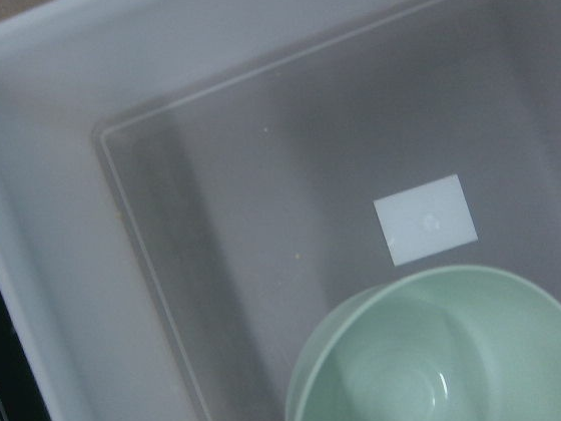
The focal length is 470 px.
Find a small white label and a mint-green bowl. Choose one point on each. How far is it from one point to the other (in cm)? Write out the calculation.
Small white label: at (413, 238), depth ~ 24.0 cm
Mint-green bowl: at (455, 353), depth ~ 21.0 cm
Gap in the image plane ~ 5.1 cm
Depth gap = 24.0 - 21.0 = 3.0 cm
Straight-line distance = sqrt(gap in the image plane**2 + depth gap**2) = sqrt(5.1**2 + 3.0**2) = 5.9 cm
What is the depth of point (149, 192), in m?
0.244
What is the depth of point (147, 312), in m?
0.241
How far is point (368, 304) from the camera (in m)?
0.179
